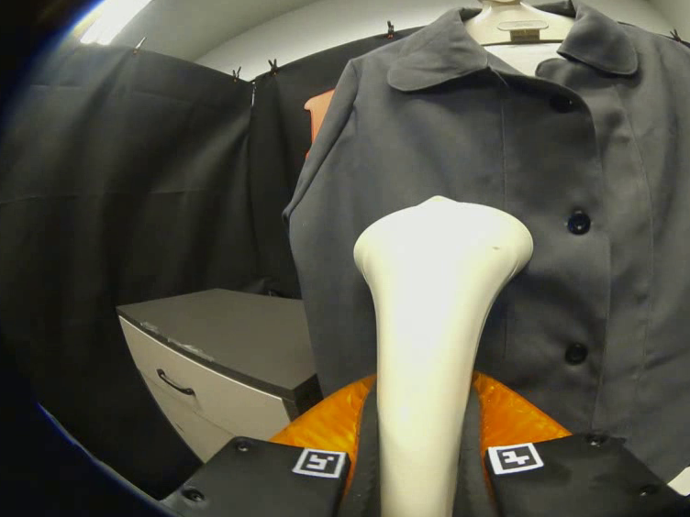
Along the camera's viewing axis, the grey buttoned jacket at pixel <651, 258> is 11 cm out.
From the look of it, the white garment steamer at pixel <434, 339> is 11 cm from the camera.
Between the surface at <540, 76> and the surface at <291, 367>, the greater distance from the camera belongs to the surface at <291, 367>.
From the grey buttoned jacket at pixel <651, 258> to the white garment steamer at pixel <434, 339> it is 16 cm.
The distance from the camera to the surface at <469, 36> is 18 cm.
Of the surface at <227, 148> and the surface at <417, 436>, the camera is closer to the surface at <417, 436>.
